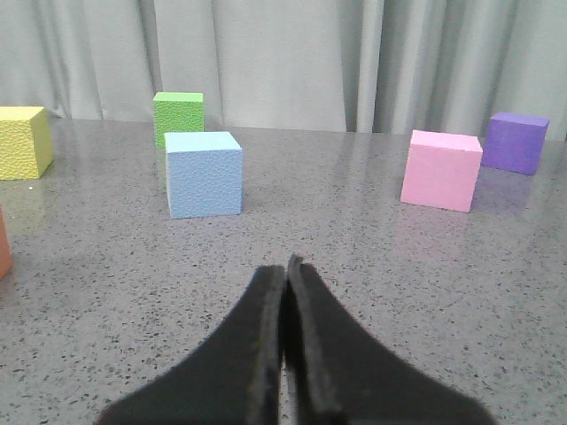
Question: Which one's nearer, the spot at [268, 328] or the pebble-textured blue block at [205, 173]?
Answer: The spot at [268, 328].

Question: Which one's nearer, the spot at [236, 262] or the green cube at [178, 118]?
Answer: The spot at [236, 262].

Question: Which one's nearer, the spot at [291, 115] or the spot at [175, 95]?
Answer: The spot at [175, 95].

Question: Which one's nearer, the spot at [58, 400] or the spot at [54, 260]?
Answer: The spot at [58, 400].

